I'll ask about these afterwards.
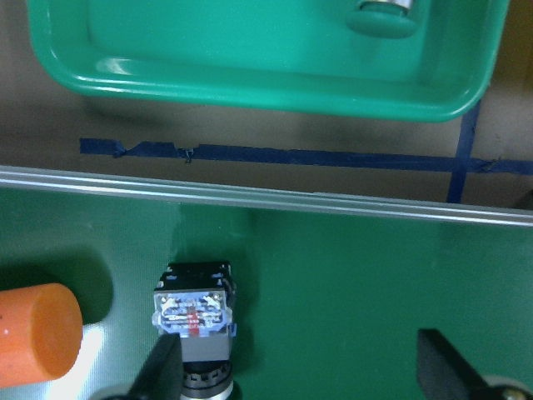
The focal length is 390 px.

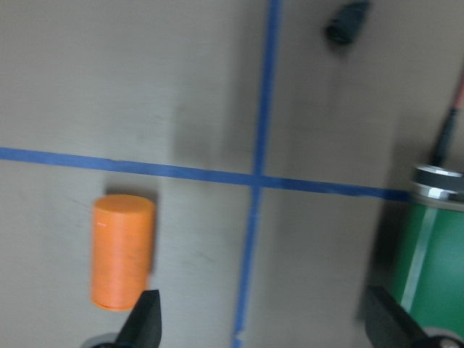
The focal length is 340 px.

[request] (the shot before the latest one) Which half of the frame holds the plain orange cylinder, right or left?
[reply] left
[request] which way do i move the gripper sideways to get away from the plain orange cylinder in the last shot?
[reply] right
